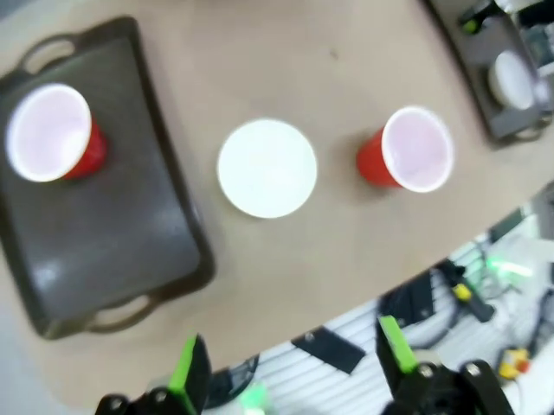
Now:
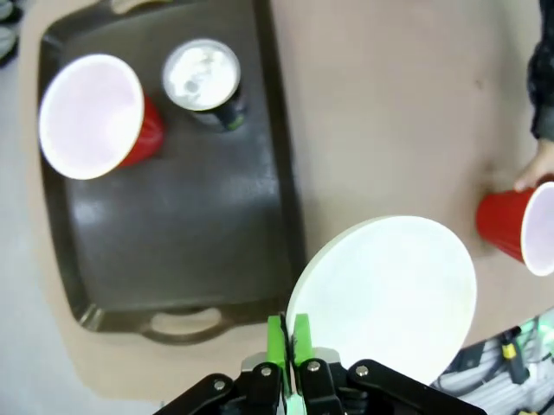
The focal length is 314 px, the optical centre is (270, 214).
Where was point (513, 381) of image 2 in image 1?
[482, 322]
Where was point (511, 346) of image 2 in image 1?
[461, 286]
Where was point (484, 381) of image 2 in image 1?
[449, 329]
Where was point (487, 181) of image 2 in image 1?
[360, 132]
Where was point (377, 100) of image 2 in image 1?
[238, 91]
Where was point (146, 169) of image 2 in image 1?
[68, 189]
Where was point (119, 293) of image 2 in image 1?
[66, 299]
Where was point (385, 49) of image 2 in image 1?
[238, 48]
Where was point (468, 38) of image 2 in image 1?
[316, 17]
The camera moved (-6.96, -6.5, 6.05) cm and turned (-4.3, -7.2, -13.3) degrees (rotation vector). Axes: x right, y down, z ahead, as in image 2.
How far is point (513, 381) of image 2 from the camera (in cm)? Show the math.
Same point in image 1: (482, 322)
Lens distortion: too large to triangulate
Depth by eye ≈ 50.5 cm
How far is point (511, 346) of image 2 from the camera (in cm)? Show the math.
Same point in image 1: (461, 286)
Lens distortion: too large to triangulate
Depth by eye ≈ 48.3 cm
